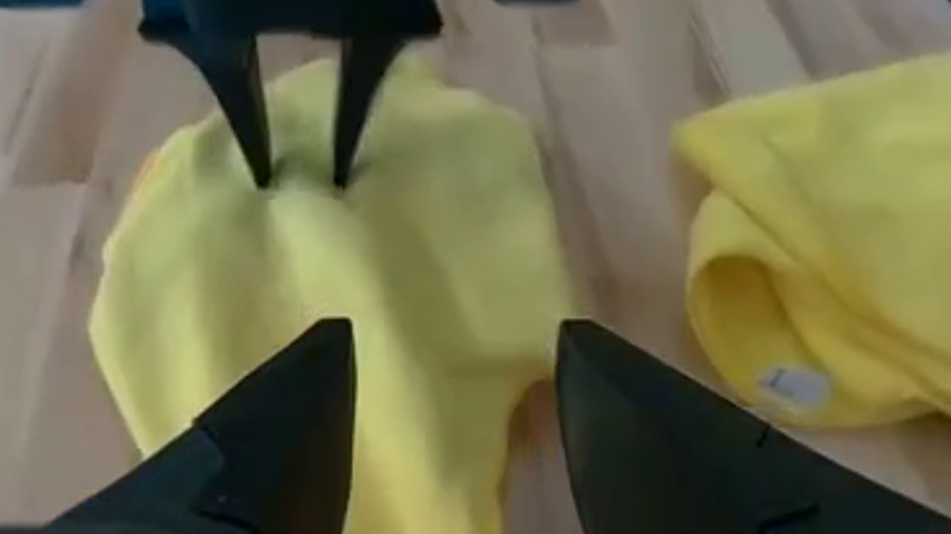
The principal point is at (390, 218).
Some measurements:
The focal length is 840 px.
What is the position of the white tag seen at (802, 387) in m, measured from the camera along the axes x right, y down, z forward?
[0.146, 0.060, 0.295]
